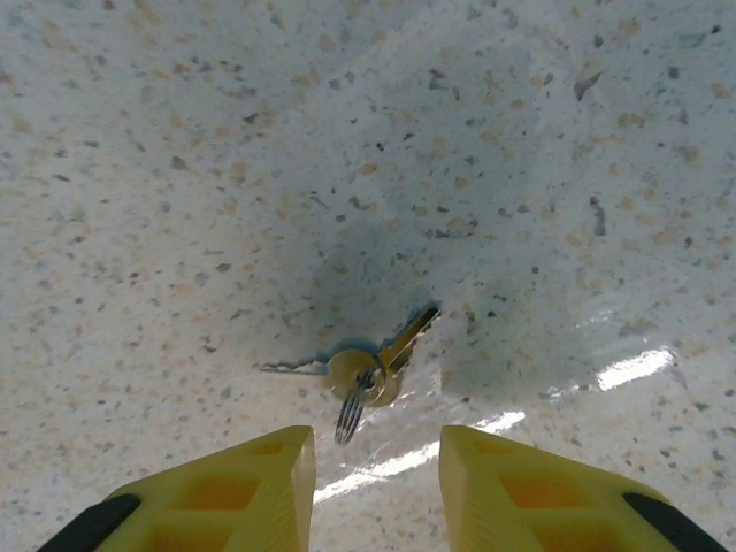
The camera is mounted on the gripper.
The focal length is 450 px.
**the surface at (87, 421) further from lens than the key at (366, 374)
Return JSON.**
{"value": true}

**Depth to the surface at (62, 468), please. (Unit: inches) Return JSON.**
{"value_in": 5.3}

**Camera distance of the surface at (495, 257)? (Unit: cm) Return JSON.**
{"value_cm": 9.3}

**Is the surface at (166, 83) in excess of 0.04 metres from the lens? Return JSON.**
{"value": true}

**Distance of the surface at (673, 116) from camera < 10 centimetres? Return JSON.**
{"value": true}

